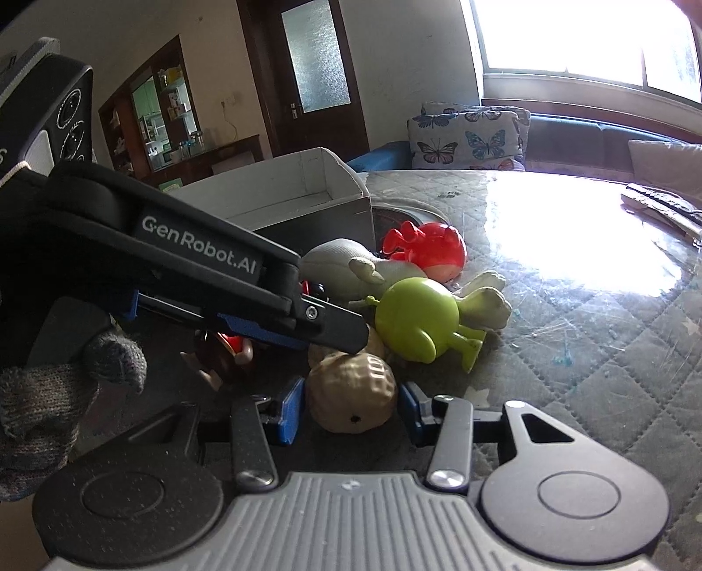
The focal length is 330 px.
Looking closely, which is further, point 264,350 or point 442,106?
point 442,106

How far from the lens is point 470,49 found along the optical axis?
139.4 centimetres

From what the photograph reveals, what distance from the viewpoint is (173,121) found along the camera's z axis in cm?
271.7

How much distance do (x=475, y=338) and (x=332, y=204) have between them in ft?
0.53

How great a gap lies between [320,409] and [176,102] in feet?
12.33

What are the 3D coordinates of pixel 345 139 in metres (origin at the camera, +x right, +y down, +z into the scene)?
(-0.060, -1.275, 2.272)

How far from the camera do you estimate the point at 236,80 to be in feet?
6.92

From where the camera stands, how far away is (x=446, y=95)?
1639 millimetres

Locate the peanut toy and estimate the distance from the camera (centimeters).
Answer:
[351, 395], 12.0 centimeters

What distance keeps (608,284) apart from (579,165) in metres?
1.73

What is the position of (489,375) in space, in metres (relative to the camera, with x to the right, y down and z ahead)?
(0.080, 0.040, 0.177)

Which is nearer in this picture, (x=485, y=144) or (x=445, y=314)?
(x=445, y=314)

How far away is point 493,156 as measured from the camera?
1381 millimetres

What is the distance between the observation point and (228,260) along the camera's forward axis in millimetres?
93

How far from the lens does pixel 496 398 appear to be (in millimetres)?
163

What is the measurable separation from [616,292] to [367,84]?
2140 millimetres

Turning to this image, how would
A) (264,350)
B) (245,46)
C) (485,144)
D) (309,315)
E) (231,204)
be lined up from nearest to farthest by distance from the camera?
1. (309,315)
2. (264,350)
3. (231,204)
4. (485,144)
5. (245,46)

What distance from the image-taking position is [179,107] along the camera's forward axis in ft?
8.51
